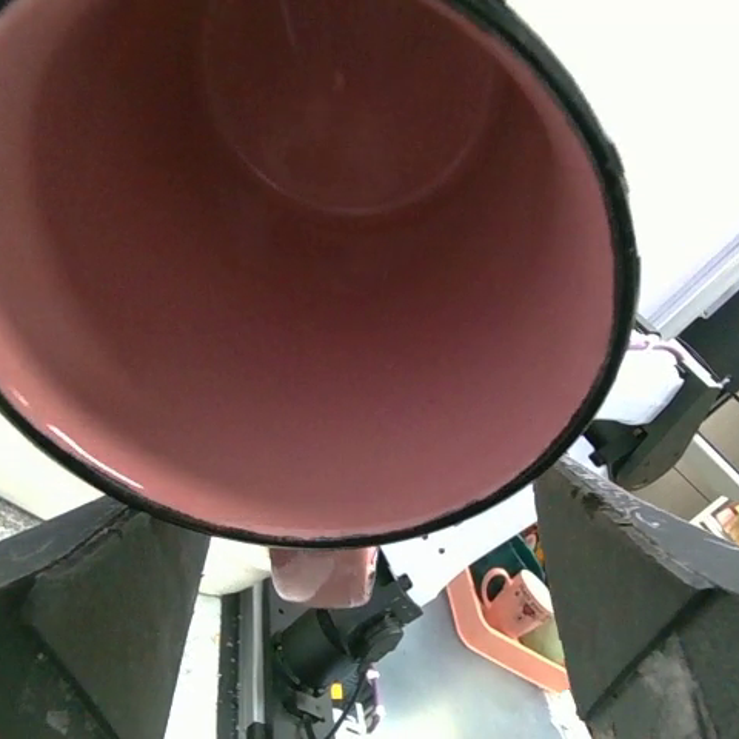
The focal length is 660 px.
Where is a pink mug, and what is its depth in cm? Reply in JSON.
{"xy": [519, 608], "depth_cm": 87.8}
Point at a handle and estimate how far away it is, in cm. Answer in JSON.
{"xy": [493, 573], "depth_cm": 92.4}
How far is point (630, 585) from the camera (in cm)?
9.1
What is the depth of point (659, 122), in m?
0.737
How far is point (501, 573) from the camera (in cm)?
91.9
